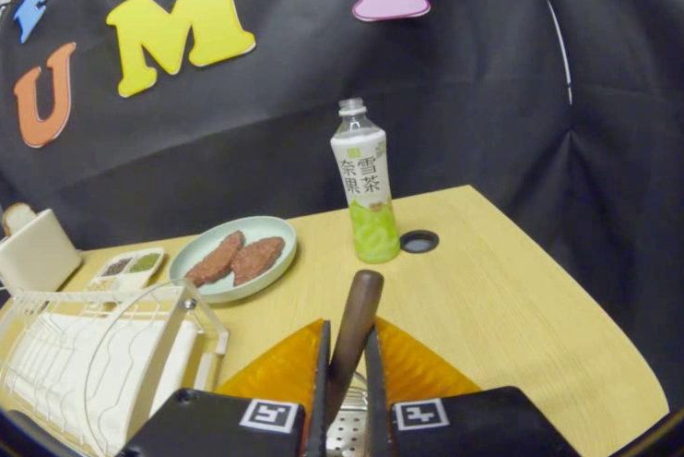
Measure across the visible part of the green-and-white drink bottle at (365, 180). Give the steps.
Actual size: about 4.9 cm
Edges: (343, 183), (388, 178)
Size in the image = sqrt((388 - 343)^2 + (183 - 178)^2) = 45 px
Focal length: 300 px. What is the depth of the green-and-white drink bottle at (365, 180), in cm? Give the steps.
Distance from the camera = focal length * actual size / size in the image = 300 * 4.9 / 45 = 32.7 cm
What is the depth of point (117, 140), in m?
0.523
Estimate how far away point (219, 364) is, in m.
0.233
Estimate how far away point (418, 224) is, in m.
0.430
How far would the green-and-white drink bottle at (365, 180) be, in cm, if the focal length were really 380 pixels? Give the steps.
Distance from the camera = focal length * actual size / size in the image = 380 * 4.9 / 45 = 41.4 cm
